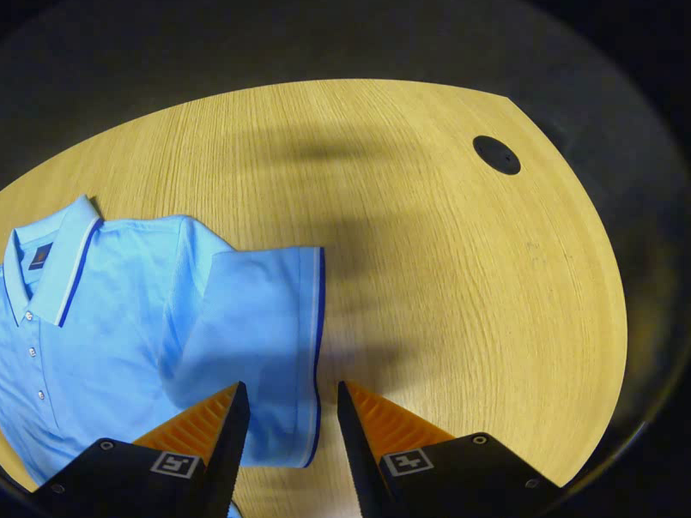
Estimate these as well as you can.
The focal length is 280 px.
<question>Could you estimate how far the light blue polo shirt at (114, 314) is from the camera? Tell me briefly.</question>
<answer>Looks like 12.5 cm.</answer>
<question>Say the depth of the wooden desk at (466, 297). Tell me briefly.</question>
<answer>16.3 cm or so.</answer>
